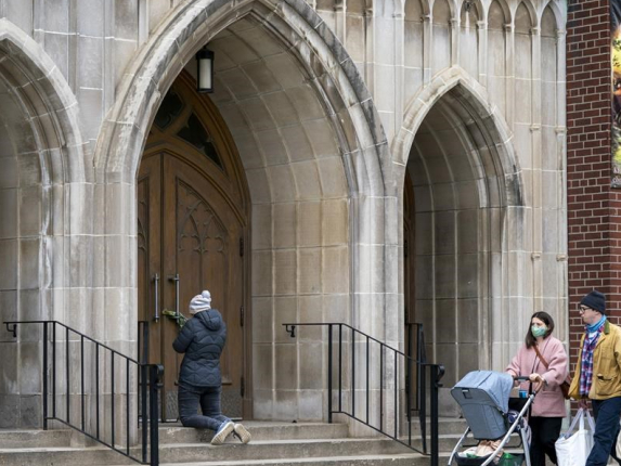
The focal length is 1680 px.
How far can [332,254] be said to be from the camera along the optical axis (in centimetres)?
1520

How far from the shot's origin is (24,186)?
13.7 meters

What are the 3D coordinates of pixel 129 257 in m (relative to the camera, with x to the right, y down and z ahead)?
(-1.46, 0.20, 13.53)

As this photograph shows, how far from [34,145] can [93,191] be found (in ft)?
2.05

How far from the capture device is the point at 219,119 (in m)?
15.9

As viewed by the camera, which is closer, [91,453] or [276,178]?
[91,453]

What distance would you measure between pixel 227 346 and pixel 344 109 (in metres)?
2.56

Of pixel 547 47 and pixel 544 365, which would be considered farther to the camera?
pixel 547 47

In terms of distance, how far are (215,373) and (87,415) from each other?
1111 mm

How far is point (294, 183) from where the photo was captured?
614 inches

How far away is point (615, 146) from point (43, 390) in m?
6.12

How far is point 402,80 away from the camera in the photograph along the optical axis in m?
15.4

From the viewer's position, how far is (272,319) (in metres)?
15.7

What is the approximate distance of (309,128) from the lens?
50.2 ft

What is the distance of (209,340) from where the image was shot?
1367 cm

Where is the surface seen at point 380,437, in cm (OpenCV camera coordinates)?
(62, 180, 1478)

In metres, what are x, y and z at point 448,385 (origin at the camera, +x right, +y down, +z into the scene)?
(1.37, 1.51, 16.67)

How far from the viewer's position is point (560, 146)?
16.4 meters

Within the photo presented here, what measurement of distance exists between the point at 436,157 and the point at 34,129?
4682mm

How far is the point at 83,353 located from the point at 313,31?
360cm

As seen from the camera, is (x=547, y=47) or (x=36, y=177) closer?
(x=36, y=177)
